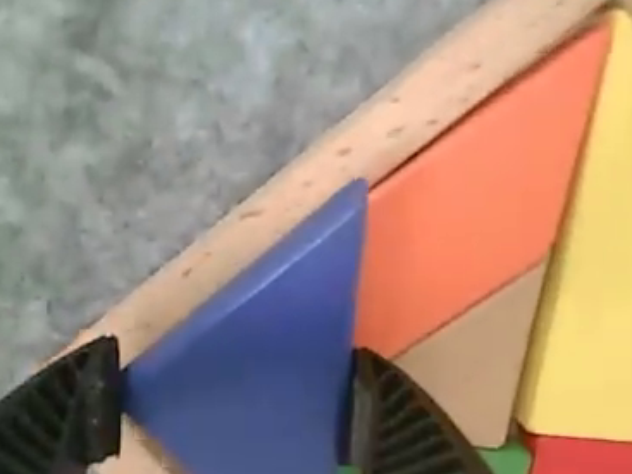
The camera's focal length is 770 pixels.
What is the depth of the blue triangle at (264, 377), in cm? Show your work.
Actual size ≈ 3.6 cm
Opposite edges: (127, 366), (350, 385)
Size in pixels = √((350 − 127)² + (385 − 366)²) = 224 px
Distance = focal length × actual size ÷ size in pixels = 770 × 3.6 ÷ 224 = 12.4 cm
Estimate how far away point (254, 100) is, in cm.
13.5
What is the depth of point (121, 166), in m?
0.14
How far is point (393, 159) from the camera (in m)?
0.13
